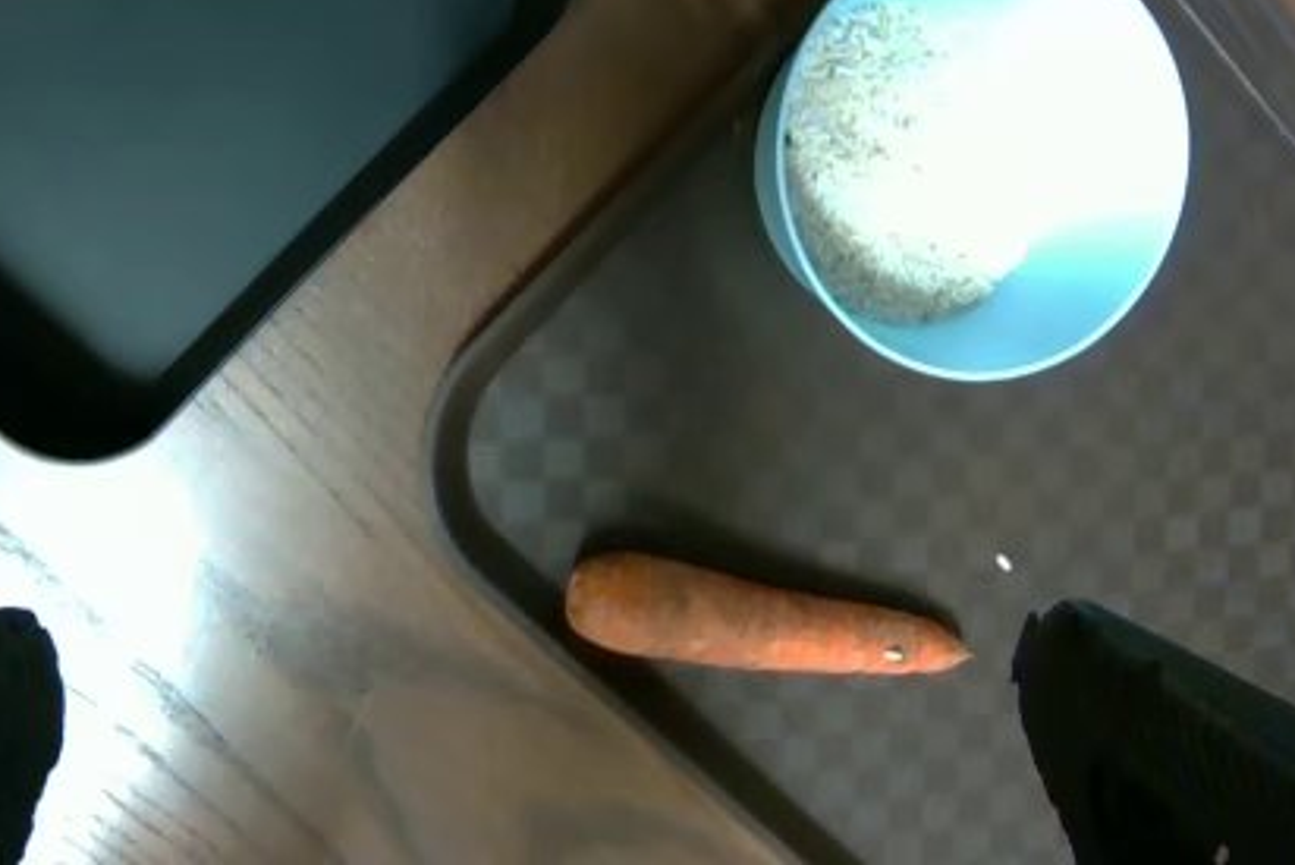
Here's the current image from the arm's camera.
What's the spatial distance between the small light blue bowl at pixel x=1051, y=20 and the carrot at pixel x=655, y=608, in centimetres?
About 19.8 cm.

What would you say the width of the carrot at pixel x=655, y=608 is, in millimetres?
About 22 mm.

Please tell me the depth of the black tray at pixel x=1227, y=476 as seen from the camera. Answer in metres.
About 0.341 m.

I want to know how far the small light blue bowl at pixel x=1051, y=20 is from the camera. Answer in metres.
About 0.286 m.

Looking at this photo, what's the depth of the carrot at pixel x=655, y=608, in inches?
About 11.0 in.

